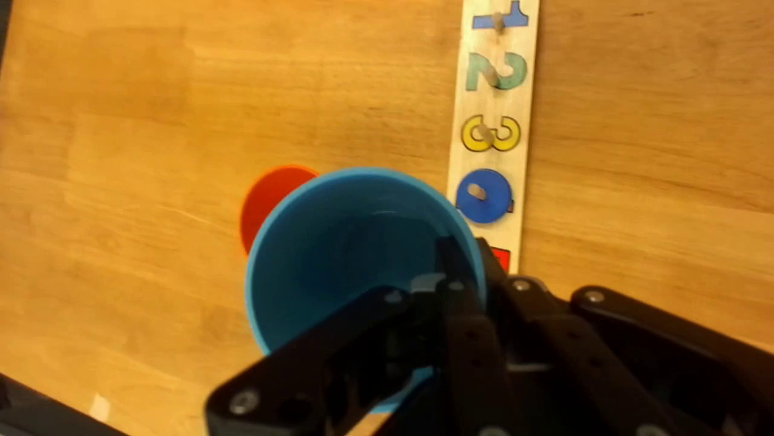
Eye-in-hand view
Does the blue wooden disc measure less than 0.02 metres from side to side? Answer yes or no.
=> No.
